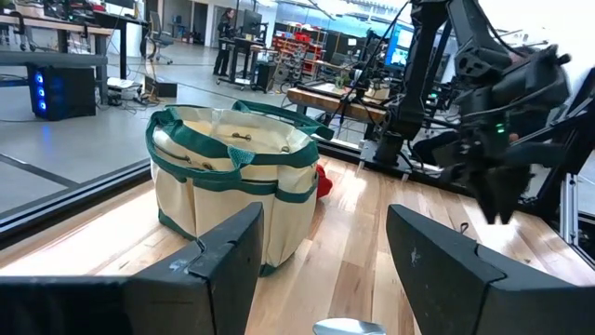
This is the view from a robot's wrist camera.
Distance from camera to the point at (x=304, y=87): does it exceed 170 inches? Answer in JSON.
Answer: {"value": false}
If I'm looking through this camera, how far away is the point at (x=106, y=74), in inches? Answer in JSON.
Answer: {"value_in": 126.2}
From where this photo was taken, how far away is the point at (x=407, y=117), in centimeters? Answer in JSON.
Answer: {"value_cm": 68.5}
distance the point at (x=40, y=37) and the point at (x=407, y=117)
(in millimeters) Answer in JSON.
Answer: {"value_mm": 3878}
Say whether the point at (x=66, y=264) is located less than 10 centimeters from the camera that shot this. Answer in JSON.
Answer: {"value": false}
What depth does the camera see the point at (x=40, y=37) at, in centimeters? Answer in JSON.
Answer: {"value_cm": 300.5}
